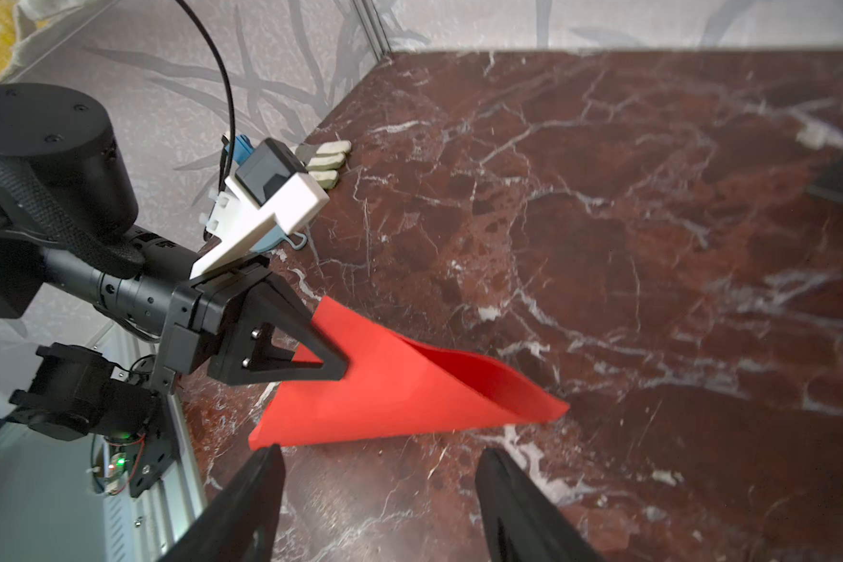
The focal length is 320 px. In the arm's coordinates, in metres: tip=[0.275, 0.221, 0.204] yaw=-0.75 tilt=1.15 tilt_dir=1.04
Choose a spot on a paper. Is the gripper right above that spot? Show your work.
Paper: pixel (411, 387)
Where the gripper would land: (498, 505)
Error right in the image ~ -0.026 m
Error up in the image ~ 0.055 m
Image right, in the arm's axes = (cos(yaw), sin(yaw)) = (cos(-0.75), sin(-0.75)) = (0.732, -0.682)
Image up, in the arm's axes = (-sin(yaw), cos(yaw)) = (0.682, 0.732)
Move = error right * image right + error up * image up = -0.026 * (0.732, -0.682) + 0.055 * (0.682, 0.732) = (0.018, 0.058) m
Goal = tip + move = (0.275, 0.221) + (0.018, 0.058) = (0.293, 0.279) m
Distance to move = sqrt(0.018**2 + 0.058**2) = 0.061 m
Lined up (within 0.02 m)? 0.061 >= 0.02, so no
